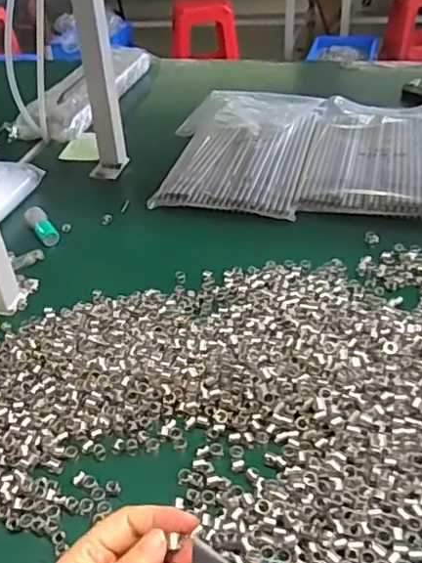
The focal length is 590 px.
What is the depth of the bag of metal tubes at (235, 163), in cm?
83.7
